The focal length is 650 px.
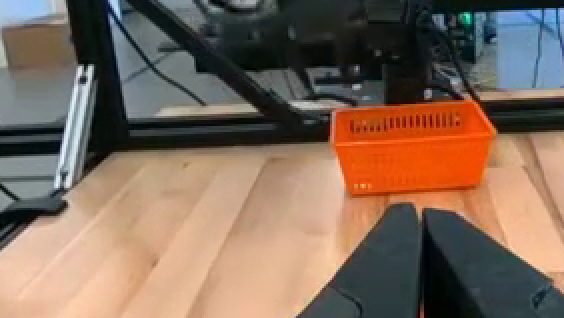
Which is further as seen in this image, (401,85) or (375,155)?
(401,85)

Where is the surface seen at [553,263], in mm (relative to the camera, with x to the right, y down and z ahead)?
(200, 77, 463)

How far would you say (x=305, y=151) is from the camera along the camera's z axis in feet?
2.445

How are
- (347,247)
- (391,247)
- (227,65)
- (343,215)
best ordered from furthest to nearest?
(227,65)
(343,215)
(347,247)
(391,247)

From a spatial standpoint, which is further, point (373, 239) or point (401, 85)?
point (401, 85)

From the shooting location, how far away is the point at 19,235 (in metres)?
0.624

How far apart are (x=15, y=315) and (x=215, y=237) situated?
15.8 cm

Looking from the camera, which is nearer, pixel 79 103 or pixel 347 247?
pixel 347 247

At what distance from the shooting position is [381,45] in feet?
2.297

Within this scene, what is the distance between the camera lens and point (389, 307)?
0.069m

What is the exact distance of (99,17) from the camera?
75.3 cm

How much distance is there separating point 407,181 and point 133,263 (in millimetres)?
249

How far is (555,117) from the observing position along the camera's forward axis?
0.722 metres

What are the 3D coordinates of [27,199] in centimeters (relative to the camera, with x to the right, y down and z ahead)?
(-25.4, 3.9, 69.7)

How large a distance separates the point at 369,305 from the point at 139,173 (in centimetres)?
68.6

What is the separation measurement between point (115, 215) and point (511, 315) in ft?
1.972

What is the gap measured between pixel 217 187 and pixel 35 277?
0.632 ft

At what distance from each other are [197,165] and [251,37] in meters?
0.184

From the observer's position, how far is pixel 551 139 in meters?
0.696

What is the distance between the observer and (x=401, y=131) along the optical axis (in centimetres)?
68.4

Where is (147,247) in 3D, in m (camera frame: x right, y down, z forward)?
(-0.110, 0.073, 0.569)

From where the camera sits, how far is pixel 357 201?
0.603m

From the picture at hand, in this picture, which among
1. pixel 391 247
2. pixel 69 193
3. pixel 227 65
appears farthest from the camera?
pixel 227 65
